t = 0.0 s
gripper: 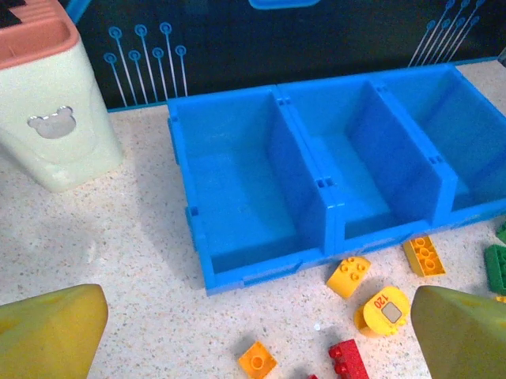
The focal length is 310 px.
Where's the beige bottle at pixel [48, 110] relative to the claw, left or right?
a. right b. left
b
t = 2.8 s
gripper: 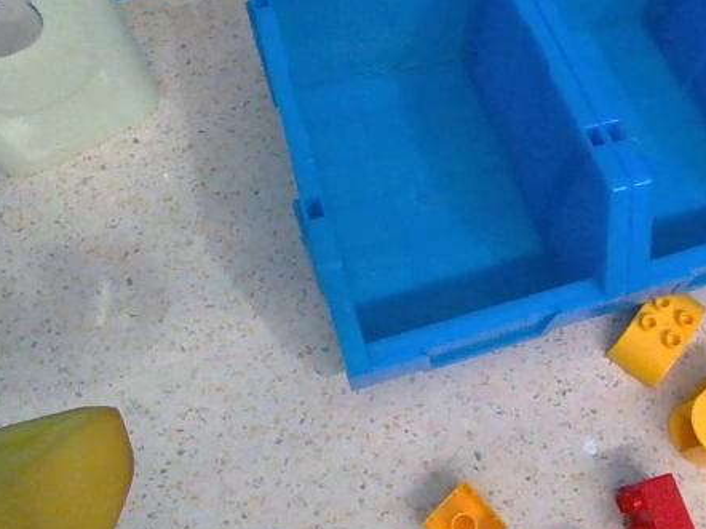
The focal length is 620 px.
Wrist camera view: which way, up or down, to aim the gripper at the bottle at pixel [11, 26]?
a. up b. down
a
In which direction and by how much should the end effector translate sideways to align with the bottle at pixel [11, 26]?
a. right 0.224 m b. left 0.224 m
b
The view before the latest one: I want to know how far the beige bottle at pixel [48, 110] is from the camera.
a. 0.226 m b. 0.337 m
b
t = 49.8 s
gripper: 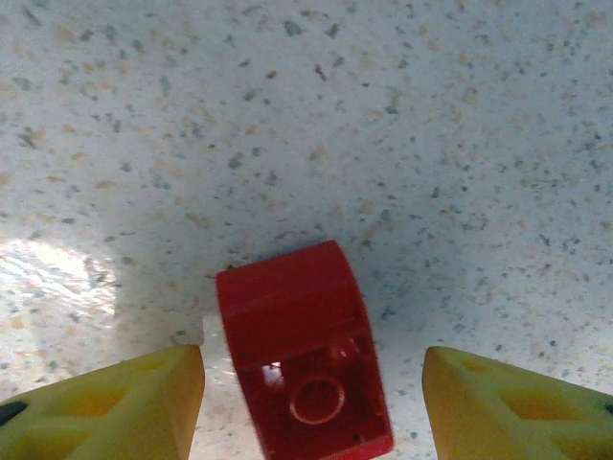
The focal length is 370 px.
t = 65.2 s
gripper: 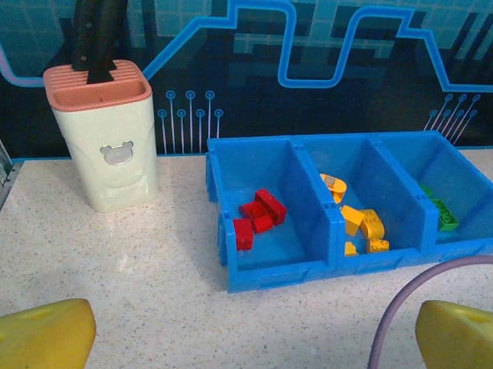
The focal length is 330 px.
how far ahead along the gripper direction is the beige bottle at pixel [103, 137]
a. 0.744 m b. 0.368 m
b
